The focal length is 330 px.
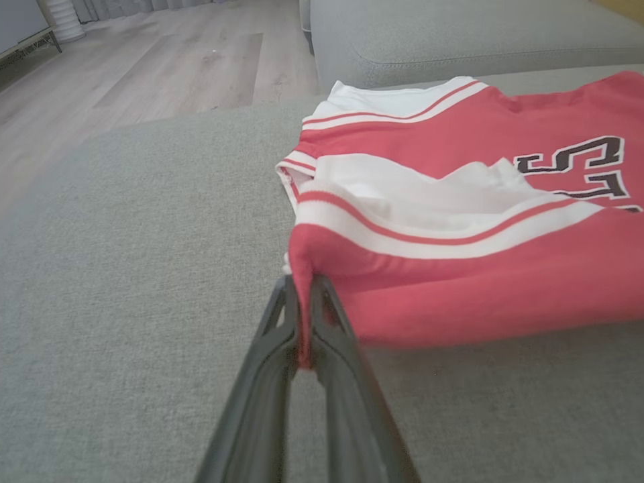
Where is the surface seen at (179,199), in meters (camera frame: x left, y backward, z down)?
(0.105, -0.236, -0.031)

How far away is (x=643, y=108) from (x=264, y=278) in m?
0.305

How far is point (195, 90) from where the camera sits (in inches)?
56.70

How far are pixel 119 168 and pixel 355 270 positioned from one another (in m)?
0.271

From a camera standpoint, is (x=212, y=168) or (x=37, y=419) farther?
(x=212, y=168)

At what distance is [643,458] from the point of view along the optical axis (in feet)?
0.377

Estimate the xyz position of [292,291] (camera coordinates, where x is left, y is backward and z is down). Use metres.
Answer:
(0.009, -0.094, 0.014)

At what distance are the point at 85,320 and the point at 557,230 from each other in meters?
0.239

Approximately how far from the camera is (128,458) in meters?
0.122

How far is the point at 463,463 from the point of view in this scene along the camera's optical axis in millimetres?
118

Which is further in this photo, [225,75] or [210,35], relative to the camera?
[210,35]

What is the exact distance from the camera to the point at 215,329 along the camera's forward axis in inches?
6.23

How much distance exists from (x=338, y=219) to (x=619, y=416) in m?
0.134

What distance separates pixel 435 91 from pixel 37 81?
2.418 m

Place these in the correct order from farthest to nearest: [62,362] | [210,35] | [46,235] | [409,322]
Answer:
[210,35], [46,235], [62,362], [409,322]

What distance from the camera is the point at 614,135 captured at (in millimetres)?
233

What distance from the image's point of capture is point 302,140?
0.865ft

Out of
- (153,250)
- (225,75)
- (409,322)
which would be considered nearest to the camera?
(409,322)

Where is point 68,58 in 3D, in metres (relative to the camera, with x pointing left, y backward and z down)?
(1.695, -2.079, -1.236)

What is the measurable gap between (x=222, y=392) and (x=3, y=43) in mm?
2679

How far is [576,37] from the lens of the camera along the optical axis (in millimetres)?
546

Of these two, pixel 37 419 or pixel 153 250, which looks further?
pixel 153 250

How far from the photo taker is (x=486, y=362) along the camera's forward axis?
0.461 feet
